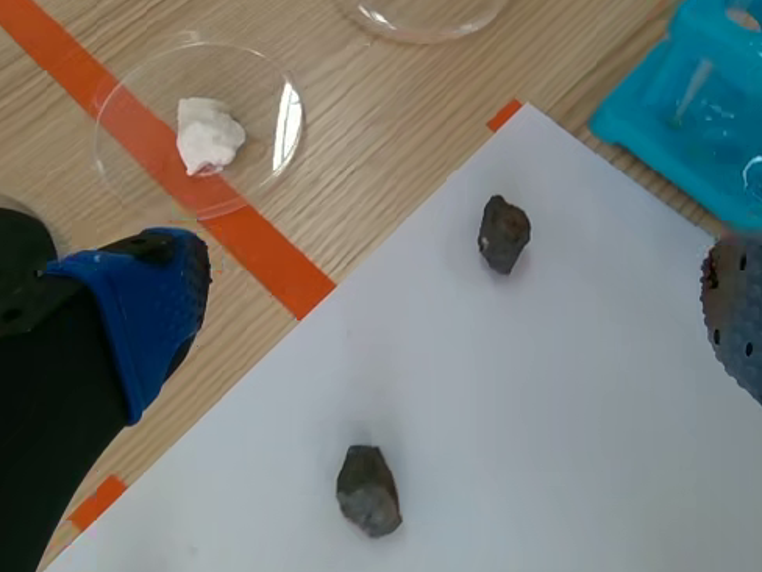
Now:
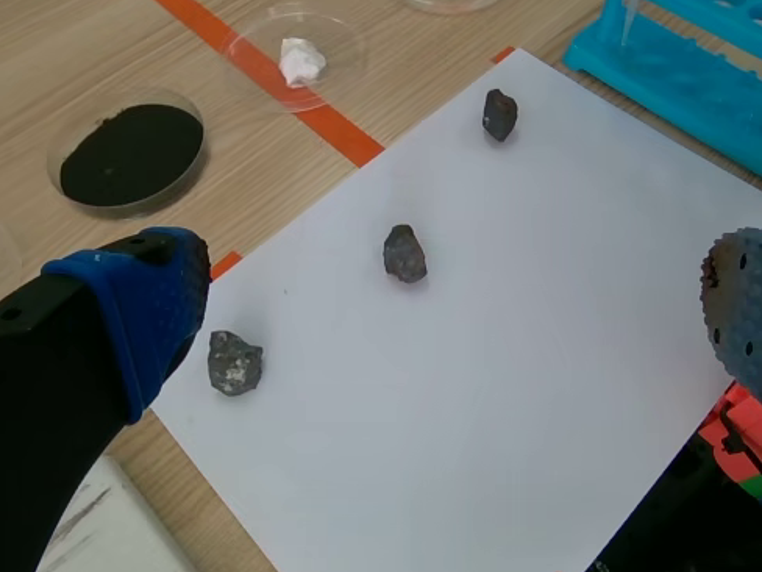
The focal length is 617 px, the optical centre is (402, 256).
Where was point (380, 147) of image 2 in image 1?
[328, 283]
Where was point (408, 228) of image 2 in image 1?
[374, 454]
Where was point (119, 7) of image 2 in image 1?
out of view
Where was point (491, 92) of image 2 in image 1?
[491, 202]
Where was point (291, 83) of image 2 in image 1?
[194, 172]
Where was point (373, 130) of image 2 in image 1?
[318, 251]
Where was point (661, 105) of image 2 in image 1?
[736, 213]
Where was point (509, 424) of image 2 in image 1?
out of view
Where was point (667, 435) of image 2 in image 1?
out of view
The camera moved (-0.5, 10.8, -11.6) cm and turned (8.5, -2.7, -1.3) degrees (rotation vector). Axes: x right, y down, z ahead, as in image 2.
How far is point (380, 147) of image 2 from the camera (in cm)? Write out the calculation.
Same point in image 1: (328, 283)
Lens distortion: small
Corrected for the turn = (328, 283) rotated by (-8.5, 2.7, 1.3) degrees = (355, 374)
Shift in y = 374 - 147 = 227 px
Pixels from centre = 374 - 256 = 118 px
Depth = (focal length * move down - pixels from centre * move ahead) / shift = (617 * 10.8 - 118 * (-11.6)) / 227 = (6663.6 - (-1368.8)) / 227 = 8032.4 / 227 = 35.4 cm
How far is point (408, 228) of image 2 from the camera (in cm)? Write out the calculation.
Same point in image 1: (374, 454)
Lens distortion: small
Corrected for the turn = (374, 454) rotated by (-8.5, 2.7, 1.3) degrees = (396, 560)
Shift in y = 560 - 228 = 332 px
Pixels from centre = 560 - 256 = 304 px
Depth = (focal length * move down - pixels from centre * move ahead) / shift = (617 * 10.8 - 304 * (-11.6)) / 332 = (6663.6 - (-3526.4)) / 332 = 10190 / 332 = 30.7 cm
